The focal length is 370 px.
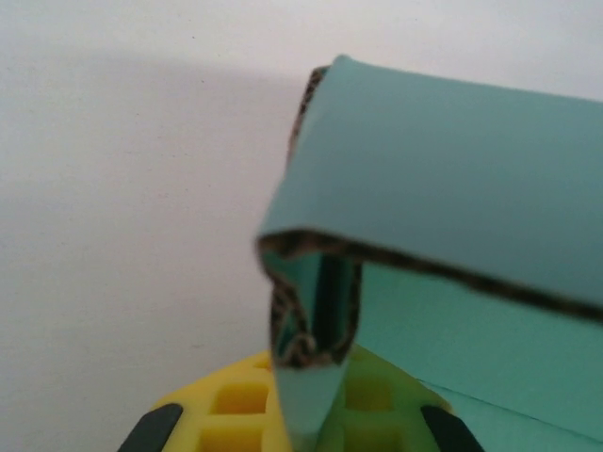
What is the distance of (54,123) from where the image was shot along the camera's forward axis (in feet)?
0.383

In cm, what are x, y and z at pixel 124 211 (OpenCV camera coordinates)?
(-5.5, -0.5, 11.7)

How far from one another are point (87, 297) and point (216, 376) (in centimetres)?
5.6

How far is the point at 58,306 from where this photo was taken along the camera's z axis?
10.3 cm

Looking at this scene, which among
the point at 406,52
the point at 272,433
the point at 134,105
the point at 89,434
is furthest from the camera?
the point at 406,52

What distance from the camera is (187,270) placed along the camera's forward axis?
0.119 meters

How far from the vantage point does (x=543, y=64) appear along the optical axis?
0.248 m

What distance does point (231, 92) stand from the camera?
0.145 meters

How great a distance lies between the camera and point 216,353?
115mm

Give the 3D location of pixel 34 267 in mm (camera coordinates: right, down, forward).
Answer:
(-74, 12, 103)

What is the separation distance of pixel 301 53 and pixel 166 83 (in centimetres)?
6.4

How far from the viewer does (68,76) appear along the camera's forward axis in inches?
4.83

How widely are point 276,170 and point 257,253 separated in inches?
1.37

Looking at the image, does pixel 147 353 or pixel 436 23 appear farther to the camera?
pixel 436 23

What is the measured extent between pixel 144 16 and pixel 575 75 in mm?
284

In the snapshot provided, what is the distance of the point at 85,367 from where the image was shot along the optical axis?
10.1 cm

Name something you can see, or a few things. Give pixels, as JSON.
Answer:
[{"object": "paper box", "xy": [443, 160]}]

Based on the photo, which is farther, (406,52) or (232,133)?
(406,52)
